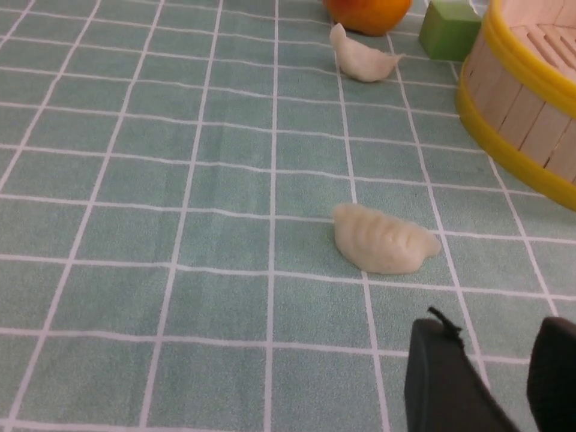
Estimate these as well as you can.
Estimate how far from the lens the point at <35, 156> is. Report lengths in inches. Looks like 12.0 in.
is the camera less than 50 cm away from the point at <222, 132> yes
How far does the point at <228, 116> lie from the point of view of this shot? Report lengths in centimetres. Its depth is about 35.5 cm.
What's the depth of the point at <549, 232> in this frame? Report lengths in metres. Depth: 0.314 m.
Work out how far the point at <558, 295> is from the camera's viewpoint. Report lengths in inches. It's roughly 11.1 in from the lens.
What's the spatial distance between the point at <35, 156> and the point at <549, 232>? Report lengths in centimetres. Around 29.5 cm.
